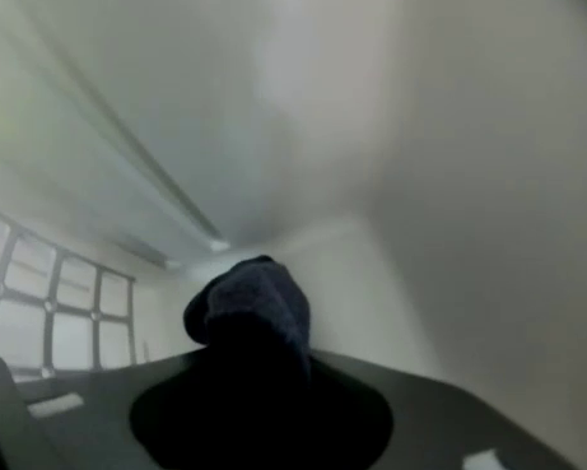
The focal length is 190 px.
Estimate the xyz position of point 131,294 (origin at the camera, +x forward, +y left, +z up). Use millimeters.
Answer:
(103, 114, -41)

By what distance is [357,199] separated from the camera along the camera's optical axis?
0.102 m

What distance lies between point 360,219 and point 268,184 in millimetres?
63

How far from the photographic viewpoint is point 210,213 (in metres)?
0.081

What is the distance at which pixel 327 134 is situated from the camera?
6.7 centimetres

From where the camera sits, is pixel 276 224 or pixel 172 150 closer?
pixel 172 150

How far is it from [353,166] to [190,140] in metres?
0.065

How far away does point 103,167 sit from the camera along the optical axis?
0.147 feet

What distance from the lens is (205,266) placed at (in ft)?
0.366

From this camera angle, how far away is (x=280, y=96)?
2.02 inches

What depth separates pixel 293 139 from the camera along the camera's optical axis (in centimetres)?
6.5

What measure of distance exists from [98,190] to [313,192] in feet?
0.297

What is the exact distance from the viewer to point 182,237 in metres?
0.087

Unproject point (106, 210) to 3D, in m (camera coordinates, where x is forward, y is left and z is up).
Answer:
(0.057, 0.076, 0.012)

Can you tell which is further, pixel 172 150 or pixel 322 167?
pixel 322 167

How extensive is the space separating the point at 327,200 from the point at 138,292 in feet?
0.458

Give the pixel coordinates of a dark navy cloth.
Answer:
(250,311)

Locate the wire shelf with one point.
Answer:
[21,306]
